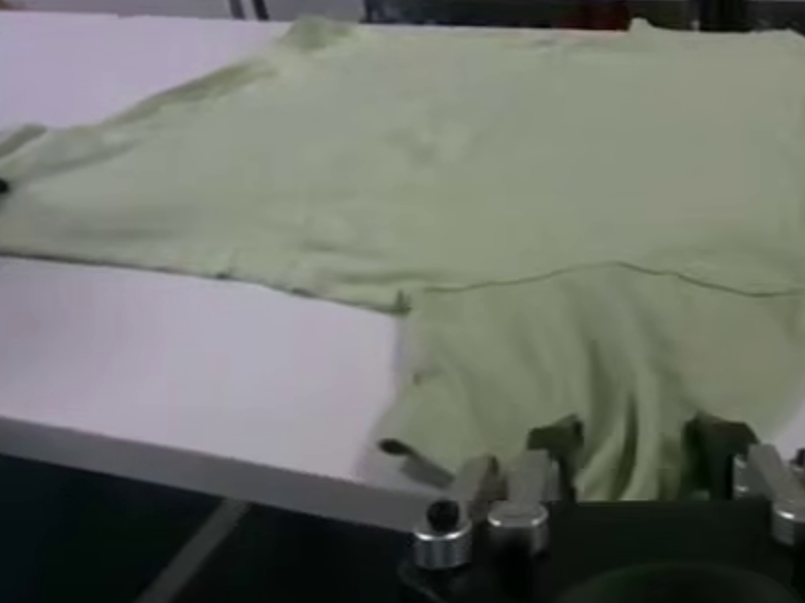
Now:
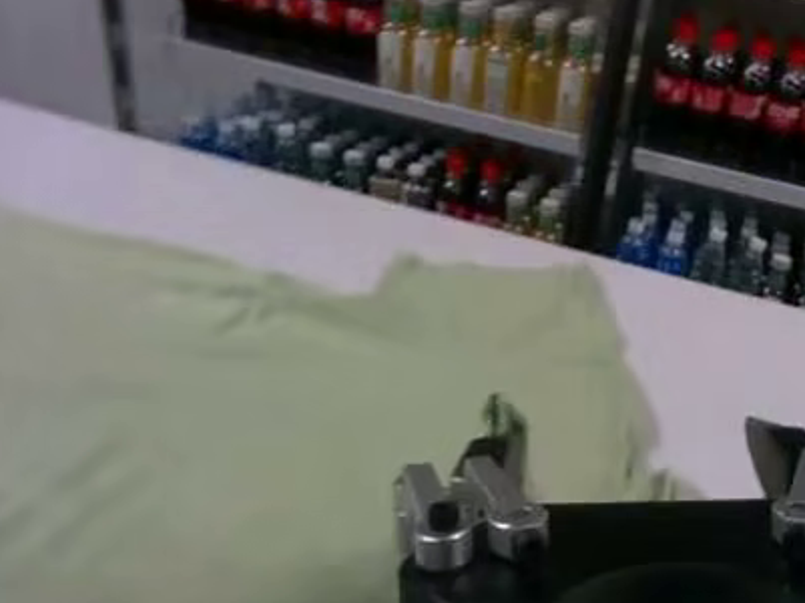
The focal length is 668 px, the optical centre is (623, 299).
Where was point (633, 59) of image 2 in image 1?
out of view
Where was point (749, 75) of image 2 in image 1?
out of view
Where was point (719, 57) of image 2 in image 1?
out of view
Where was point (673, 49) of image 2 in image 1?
out of view
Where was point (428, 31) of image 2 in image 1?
out of view
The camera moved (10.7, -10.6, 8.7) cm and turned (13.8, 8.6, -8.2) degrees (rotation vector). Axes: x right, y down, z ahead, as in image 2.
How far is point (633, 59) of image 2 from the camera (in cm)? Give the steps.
Match in image 1: out of view, so can't triangulate
Depth ≈ 115.5 cm
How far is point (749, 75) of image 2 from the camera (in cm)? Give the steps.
Match in image 1: out of view, so can't triangulate
Depth ≈ 123.1 cm
